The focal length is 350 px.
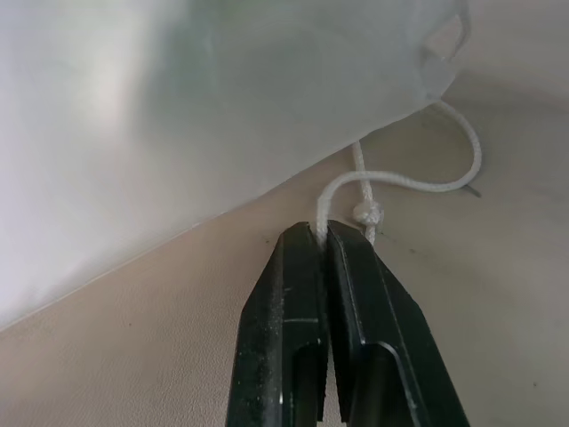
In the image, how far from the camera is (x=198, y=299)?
9.7cm

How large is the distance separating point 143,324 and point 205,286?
0.020 meters

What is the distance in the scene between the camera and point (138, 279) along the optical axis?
0.102m

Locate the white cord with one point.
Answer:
(391, 181)

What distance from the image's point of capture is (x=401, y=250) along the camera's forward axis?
0.102m

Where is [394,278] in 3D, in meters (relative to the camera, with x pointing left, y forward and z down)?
(-0.021, 0.070, 0.013)

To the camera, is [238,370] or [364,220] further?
[364,220]

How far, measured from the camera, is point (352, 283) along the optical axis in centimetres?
6.7

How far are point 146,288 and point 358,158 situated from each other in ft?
0.252

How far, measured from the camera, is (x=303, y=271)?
0.234 ft

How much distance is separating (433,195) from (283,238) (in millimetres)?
56

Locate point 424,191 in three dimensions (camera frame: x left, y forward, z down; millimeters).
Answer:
(-44, 112, -8)

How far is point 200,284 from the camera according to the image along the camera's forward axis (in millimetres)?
99

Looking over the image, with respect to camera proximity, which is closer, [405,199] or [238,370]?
[238,370]

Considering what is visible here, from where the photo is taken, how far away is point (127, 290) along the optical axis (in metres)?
0.101

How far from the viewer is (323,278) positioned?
0.071 m
